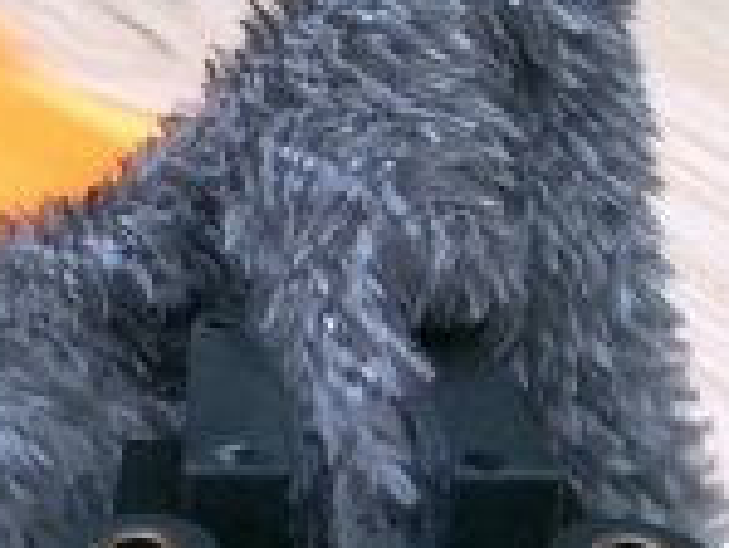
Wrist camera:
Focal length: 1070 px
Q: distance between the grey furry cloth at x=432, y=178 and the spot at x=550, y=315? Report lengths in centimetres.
1.8
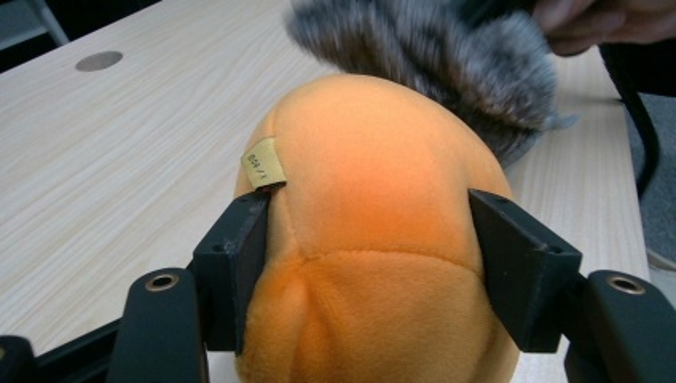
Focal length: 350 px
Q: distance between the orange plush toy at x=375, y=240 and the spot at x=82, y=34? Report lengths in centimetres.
213.7
